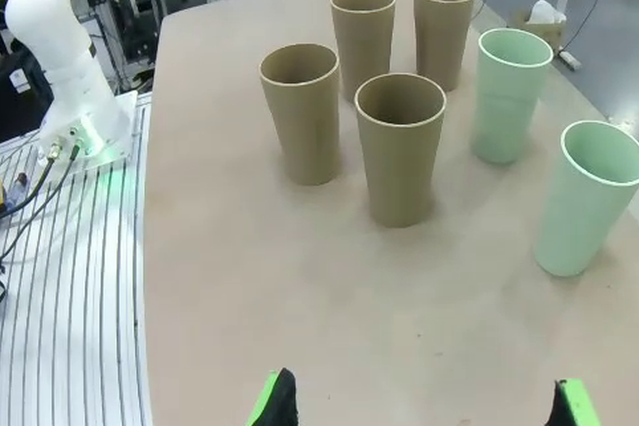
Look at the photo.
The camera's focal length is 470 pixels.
> If the photo were rotated 180 degrees, which side of the mint cup at x=598, y=189 would the tan cup at x=301, y=98 be on, left or right?
1. left
2. right
2
> In a 1x2 grid whose cells are indexed by decreasing x, which cell contains the mint cup at x=598, y=189, column 1 or column 0?
1. column 1
2. column 0
2
> Reading the image line by line, starting at the top like a page of text, which of the mint cup at x=598, y=189 or the tan cup at x=301, y=98 comes earlier?
1. the mint cup
2. the tan cup
2
